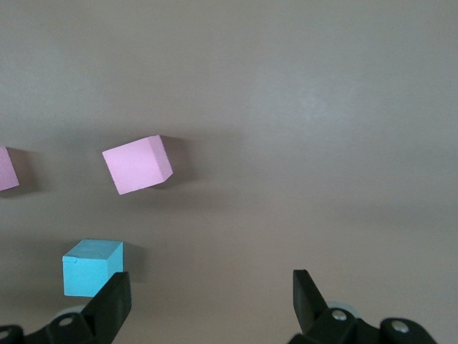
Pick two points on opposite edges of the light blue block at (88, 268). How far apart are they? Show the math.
True size ≈ 8.5 cm
Opposite edges: (62, 268), (124, 268)
Apparent size = 124 - 62 = 62 px
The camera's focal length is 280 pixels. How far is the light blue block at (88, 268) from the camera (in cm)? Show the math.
Distance = focal length × true size / apparent size = 280 × 8.5 / 62 = 38.4 cm
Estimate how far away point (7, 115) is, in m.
0.393
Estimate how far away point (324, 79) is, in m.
0.382
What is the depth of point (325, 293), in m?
0.443
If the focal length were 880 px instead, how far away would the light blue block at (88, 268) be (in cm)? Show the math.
Distance = focal length × true size / apparent size = 880 × 8.5 / 62 = 120.6 cm
